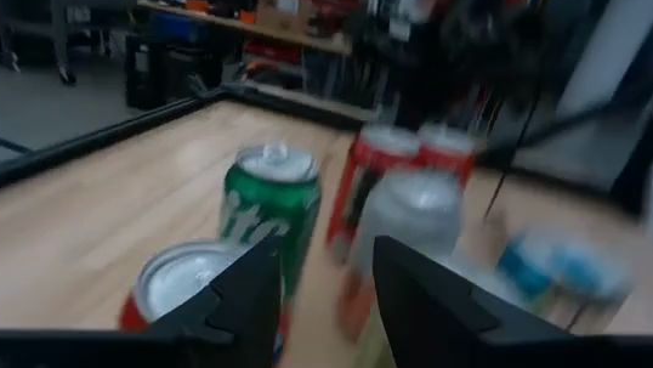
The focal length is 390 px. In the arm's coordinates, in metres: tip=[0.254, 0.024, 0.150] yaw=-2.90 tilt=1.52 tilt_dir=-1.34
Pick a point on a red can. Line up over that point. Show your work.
Red can: at (177, 287)
Where the gripper would land: below the image
Gap right in the image ≈ -0.046 m
Gap up in the image ≈ 0.028 m
Image right, in the arm's axes = (cos(yaw), sin(yaw)) = (cos(-2.90), sin(-2.90)) = (-0.971, -0.239)
Image up, in the arm's axes = (-sin(yaw), cos(yaw)) = (0.239, -0.971)
Move = gap right × image right + gap up × image up = -0.046 × (-0.971, -0.239) + 0.028 × (0.239, -0.971) = (0.051, -0.016) m
New position = tip + move = (0.254, 0.024) + (0.051, -0.016) = (0.305, 0.008) m
Distance to move = √(0.051² + (-0.016)²) = 0.053 m
Lined up to begin with (within 0.02 m)? 0.053 ≥ 0.02, so no
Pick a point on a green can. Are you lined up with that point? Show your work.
Green can: at (272, 208)
Where the gripper would land: below the image
Gap right in the image ≈ -0.014 m
Gap up in the image ≈ 0.125 m
Image right, in the arm's axes = (cos(yaw), sin(yaw)) = (cos(-2.90), sin(-2.90)) = (-0.971, -0.239)
Image up, in the arm's axes = (-sin(yaw), cos(yaw)) = (0.239, -0.971)
Move = gap right × image right + gap up × image up = -0.014 × (-0.971, -0.239) + 0.125 × (0.239, -0.971) = (0.043, -0.118) m
New position = tip + move = (0.254, 0.024) + (0.043, -0.118) = (0.297, -0.094) m
Distance to move = √(0.043² + (-0.118)²) = 0.126 m
Lined up (within 0.02 m)? 0.126 ≥ 0.02, so no
